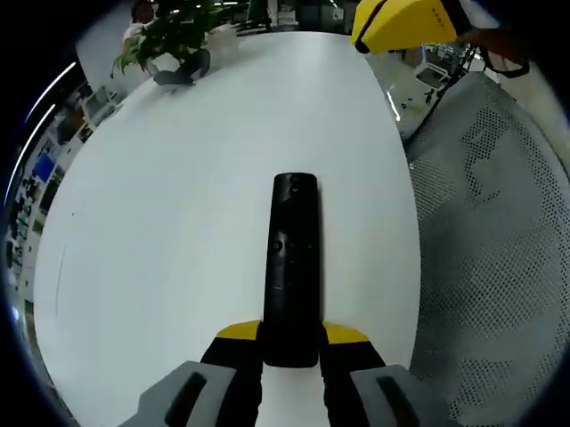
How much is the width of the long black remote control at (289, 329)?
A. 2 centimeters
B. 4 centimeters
B. 4 centimeters
